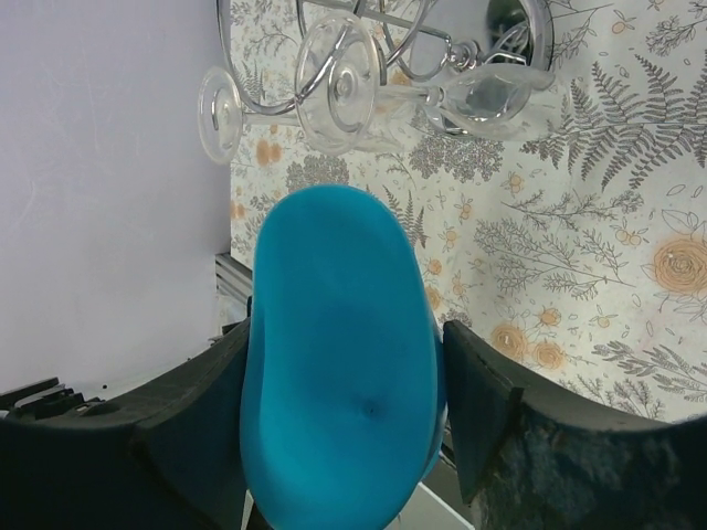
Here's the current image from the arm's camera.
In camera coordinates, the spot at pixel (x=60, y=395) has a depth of 498mm.
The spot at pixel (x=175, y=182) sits 843mm from the camera.
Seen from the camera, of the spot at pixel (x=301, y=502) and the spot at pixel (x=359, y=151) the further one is the spot at pixel (x=359, y=151).
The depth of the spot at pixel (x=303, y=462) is 117mm.
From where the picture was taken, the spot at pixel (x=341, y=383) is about 126mm away.
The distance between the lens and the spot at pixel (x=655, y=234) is 335mm.
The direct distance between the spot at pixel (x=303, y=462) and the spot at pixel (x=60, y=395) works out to 514mm.
